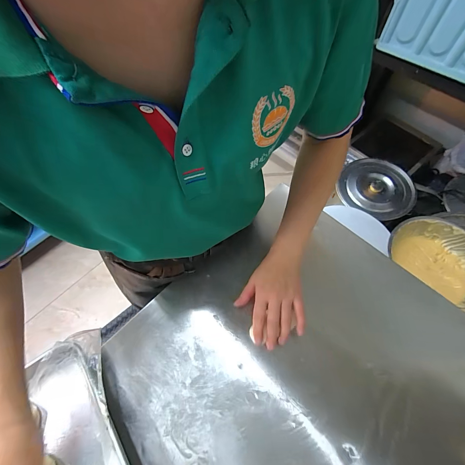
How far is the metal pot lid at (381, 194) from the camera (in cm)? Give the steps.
Endpoints: (341, 172), (414, 205)
Real span ≈ 35.1 cm
Span in pixels = √((414 − 341)² + (205 − 172)²) = 80 px
Focal length ≈ 260 px
Depth = focal length × real span / span in pixels = 260 × 35.1 / 80 = 114.1 cm
